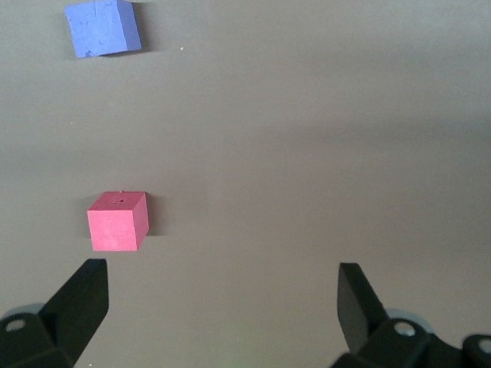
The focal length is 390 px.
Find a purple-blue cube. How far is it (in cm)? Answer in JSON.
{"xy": [102, 25], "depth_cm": 44.2}
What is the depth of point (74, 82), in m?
0.518
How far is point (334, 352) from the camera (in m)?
0.618
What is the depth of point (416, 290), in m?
0.585
